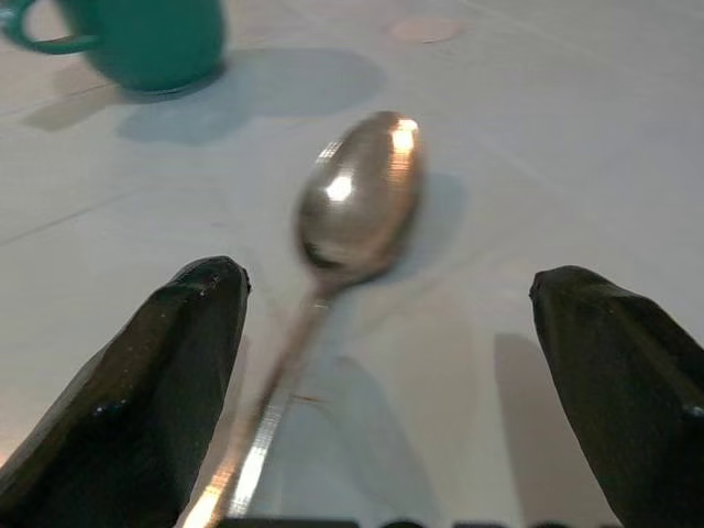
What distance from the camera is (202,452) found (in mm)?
79

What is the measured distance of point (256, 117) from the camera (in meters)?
0.21

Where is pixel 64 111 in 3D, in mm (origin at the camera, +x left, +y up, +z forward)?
(145, 74, 227)

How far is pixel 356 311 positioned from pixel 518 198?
76 millimetres

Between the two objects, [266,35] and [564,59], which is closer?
[564,59]

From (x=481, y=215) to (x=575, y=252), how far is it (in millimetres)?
32

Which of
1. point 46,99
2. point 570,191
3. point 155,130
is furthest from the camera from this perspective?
point 46,99

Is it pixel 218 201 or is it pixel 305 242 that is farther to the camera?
pixel 218 201

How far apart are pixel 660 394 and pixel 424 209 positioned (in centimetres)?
10.2

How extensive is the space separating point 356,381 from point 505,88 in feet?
0.56

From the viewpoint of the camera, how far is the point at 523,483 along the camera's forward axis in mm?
95

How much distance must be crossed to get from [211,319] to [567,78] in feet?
0.72

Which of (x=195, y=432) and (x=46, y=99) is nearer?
(x=195, y=432)

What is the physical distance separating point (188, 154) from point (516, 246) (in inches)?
5.43

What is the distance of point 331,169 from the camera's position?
146 millimetres

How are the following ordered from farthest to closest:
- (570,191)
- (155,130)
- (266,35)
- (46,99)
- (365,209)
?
(266,35) → (46,99) → (155,130) → (570,191) → (365,209)

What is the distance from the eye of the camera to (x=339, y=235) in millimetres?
137

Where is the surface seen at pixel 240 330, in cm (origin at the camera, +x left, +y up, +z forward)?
(2.5, -1.7, 10.0)

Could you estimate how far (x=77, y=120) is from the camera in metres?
0.22

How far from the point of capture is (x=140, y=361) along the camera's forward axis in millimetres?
63

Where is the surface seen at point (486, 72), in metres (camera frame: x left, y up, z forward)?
(-0.071, 0.096, 0.230)

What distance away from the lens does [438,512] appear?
0.304ft

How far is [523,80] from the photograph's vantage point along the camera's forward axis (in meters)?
0.22
